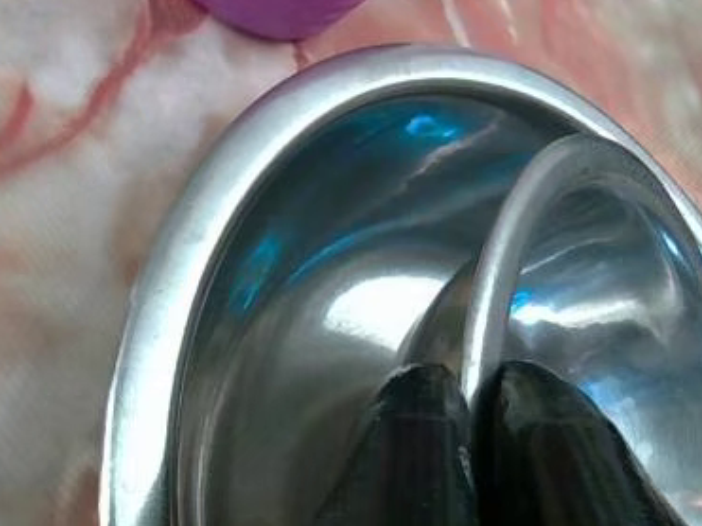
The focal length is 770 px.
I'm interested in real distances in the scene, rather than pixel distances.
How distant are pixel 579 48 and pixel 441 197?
0.428ft

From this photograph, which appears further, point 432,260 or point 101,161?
point 432,260

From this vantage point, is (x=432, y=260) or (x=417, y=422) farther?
(x=432, y=260)

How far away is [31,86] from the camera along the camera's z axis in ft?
0.49

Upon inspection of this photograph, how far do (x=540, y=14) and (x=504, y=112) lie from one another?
114 mm

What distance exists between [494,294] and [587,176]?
1.80 inches

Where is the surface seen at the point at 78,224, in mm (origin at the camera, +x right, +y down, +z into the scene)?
(-48, -7, 142)

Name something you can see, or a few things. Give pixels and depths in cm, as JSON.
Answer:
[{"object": "inner bowl", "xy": [600, 301], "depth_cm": 16.5}]

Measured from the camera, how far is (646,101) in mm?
288

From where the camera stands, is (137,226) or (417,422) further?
(137,226)

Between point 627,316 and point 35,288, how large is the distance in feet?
0.40

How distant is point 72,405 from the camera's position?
0.13 meters

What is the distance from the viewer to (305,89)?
156 millimetres

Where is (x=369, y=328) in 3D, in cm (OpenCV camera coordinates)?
(0.4, 1.4, 16.3)

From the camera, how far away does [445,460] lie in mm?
68

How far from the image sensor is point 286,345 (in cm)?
15.7

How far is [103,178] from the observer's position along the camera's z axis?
0.15m

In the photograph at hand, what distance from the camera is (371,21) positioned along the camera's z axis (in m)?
0.20
